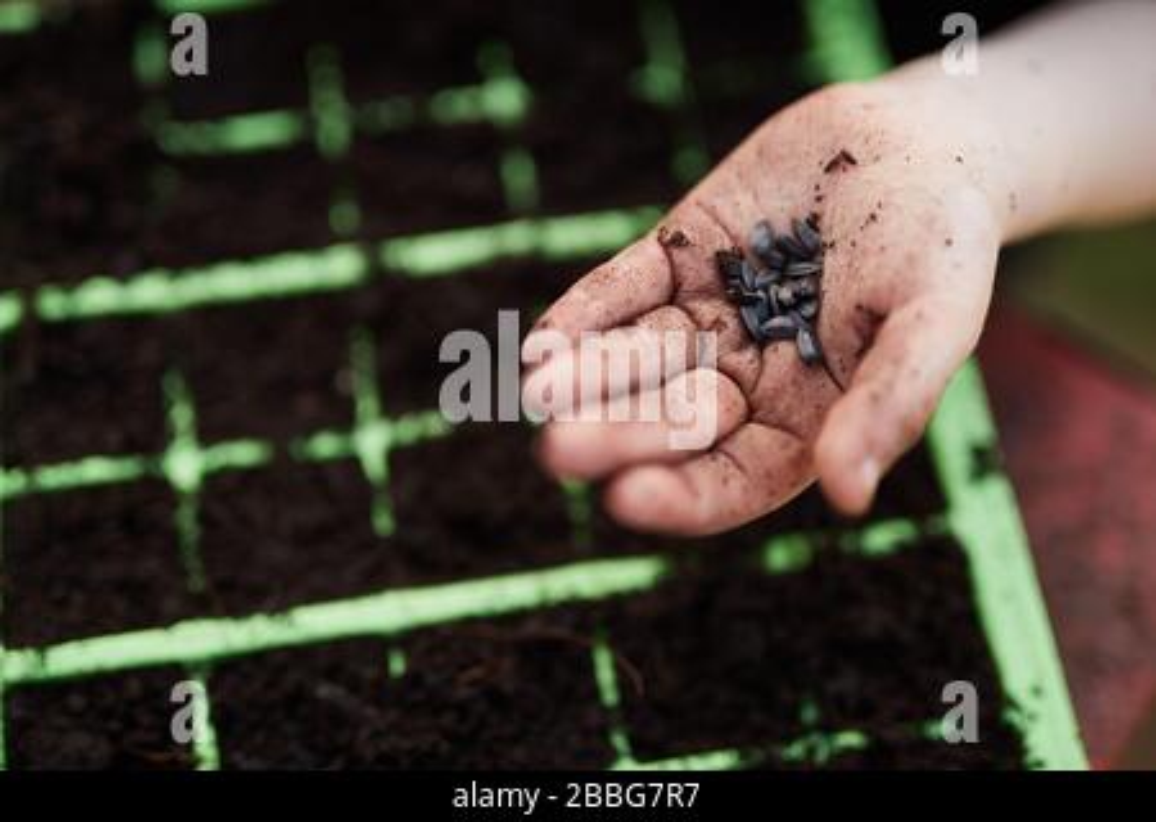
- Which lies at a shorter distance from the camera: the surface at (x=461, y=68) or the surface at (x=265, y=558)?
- The surface at (x=265, y=558)
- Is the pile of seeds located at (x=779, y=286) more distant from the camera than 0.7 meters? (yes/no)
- No
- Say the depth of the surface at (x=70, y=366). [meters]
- Approx. 0.421 meters
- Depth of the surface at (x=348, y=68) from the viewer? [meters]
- Approx. 0.464 meters
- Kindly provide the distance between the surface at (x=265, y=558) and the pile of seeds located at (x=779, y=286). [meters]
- Approx. 0.126 meters
